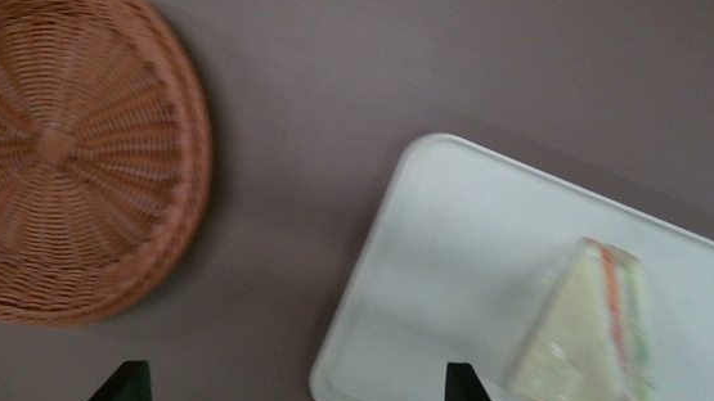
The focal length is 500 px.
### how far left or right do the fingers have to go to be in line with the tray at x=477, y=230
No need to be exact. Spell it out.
Right five inches.

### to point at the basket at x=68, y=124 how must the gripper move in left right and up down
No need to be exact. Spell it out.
Left eight inches; up three inches.

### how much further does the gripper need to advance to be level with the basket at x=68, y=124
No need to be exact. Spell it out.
Eleven inches.

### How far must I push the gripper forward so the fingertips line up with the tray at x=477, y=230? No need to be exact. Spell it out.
Ten inches.

